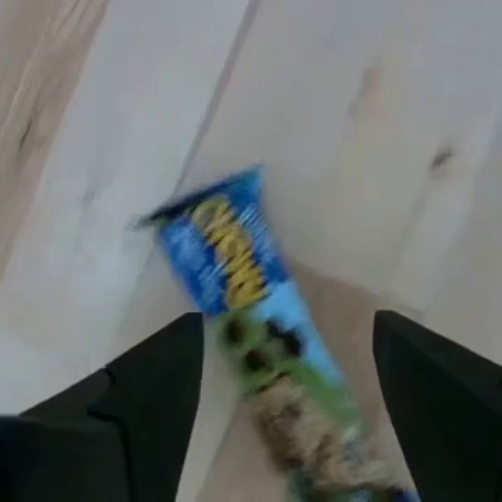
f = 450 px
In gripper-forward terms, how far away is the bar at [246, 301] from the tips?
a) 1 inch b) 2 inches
a)
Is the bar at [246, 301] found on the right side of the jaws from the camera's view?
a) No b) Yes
a)
